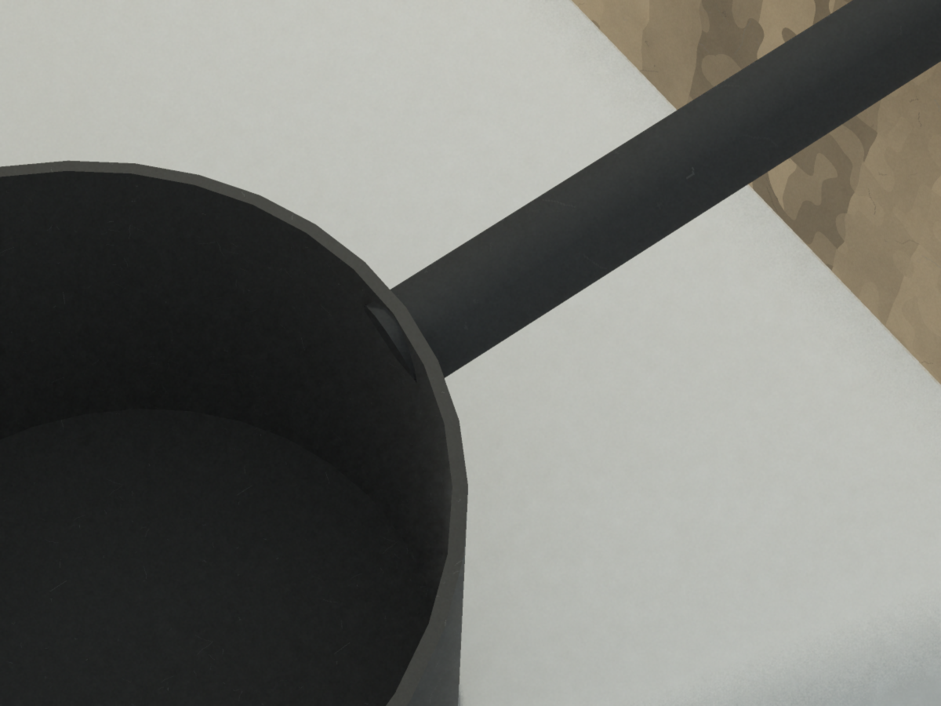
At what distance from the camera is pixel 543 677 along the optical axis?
0.380 m

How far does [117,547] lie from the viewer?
396mm

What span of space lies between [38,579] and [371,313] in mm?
123

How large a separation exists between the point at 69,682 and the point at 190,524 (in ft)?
0.160

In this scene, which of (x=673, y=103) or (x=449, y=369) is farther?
(x=673, y=103)

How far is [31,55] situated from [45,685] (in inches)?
8.53

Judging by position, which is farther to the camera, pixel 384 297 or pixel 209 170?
pixel 209 170

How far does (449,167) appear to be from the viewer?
473 mm

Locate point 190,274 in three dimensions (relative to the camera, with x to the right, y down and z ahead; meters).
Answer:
(-0.065, -0.018, 0.370)

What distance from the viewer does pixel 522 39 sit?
1.654 feet

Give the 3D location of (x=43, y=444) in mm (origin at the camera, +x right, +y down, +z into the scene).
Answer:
(-111, 24, 413)

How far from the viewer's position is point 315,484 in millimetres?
406

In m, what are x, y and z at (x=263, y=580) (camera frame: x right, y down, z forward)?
(-0.051, 0.056, 0.390)

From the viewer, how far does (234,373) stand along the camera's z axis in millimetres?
399

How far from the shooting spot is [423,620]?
0.384 metres

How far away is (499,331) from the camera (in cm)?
33.0

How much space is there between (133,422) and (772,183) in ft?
1.039

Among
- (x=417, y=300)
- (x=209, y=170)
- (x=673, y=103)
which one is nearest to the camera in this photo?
(x=417, y=300)

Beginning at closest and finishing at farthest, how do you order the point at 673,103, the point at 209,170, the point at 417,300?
the point at 417,300 < the point at 209,170 < the point at 673,103

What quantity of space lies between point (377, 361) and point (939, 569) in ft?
0.508

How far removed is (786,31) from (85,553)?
1.077 feet

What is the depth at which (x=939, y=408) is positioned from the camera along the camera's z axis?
0.424 metres
